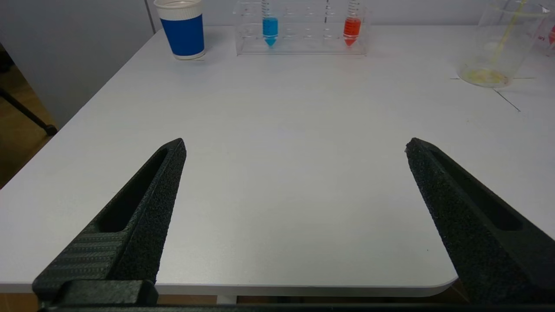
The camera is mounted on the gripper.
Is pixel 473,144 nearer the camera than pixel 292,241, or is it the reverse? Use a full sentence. Pixel 473,144 and pixel 292,241 differ in depth, and the closer of them is pixel 292,241.
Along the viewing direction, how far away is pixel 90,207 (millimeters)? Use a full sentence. The camera sees pixel 90,207 at a depth of 264 mm.
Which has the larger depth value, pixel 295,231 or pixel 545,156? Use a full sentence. Depth comparison of pixel 295,231 and pixel 545,156: the farther is pixel 545,156.
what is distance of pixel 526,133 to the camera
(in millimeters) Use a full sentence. Pixel 526,133 is at a depth of 334 mm.
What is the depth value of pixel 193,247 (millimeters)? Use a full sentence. From the lens, pixel 193,247 is about 231 mm away.
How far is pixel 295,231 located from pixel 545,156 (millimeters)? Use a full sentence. Measured point to point, pixel 295,231 and pixel 545,156 are 293 mm apart.
